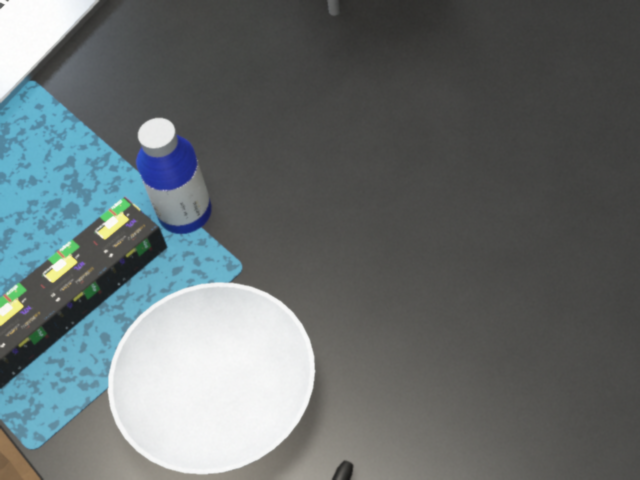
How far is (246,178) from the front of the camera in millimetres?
1019

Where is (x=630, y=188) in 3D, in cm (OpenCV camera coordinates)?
(27.3, -4.5, 97.5)

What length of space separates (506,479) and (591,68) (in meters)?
0.415

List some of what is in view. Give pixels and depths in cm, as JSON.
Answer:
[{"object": "bowl", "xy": [211, 378], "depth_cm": 91.2}]

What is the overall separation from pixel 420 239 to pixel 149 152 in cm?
24.5

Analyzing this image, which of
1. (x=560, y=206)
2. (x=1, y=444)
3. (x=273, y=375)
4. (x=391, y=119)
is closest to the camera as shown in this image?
(x=273, y=375)

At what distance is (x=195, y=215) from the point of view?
3.199 ft

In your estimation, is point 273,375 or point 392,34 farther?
point 392,34

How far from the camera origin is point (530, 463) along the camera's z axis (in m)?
0.854

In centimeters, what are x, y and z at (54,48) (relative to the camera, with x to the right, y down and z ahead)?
(-26.6, -19.2, 111.3)

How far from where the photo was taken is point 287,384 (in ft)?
2.923

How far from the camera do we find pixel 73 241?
955 mm

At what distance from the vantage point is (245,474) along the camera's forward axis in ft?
2.855

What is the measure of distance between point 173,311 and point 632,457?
38.0cm

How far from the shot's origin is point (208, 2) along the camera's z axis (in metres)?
1.140

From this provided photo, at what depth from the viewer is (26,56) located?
3.627 feet

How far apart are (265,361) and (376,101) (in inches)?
11.32
